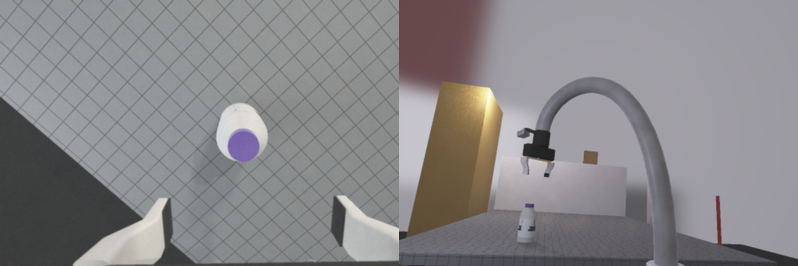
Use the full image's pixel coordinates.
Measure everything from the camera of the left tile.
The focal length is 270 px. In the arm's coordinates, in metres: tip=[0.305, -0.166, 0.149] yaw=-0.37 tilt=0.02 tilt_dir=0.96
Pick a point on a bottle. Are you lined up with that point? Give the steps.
Bottle: at (241, 133)
Spot straight below the gripper: (243, 156)
Error right in the image ≈ -0.003 m
Error up in the image ≈ 0.028 m
Image right, in the arm's axes = (cos(yaw), sin(yaw)) = (cos(-0.37), sin(-0.37)) = (0.932, -0.362)
Image up, in the arm's axes = (-sin(yaw), cos(yaw)) = (0.362, 0.932)
Move = error right × image right + error up × image up = -0.003 × (0.932, -0.362) + 0.028 × (0.362, 0.932) = (0.007, 0.027) m
Goal = tip + move = (0.305, -0.166) + (0.007, 0.027) = (0.312, -0.139) m
Length of the move = √(0.007² + 0.027²) = 0.028 m
Lined up (within 0.02 m)? 0.028 ≥ 0.02, so no
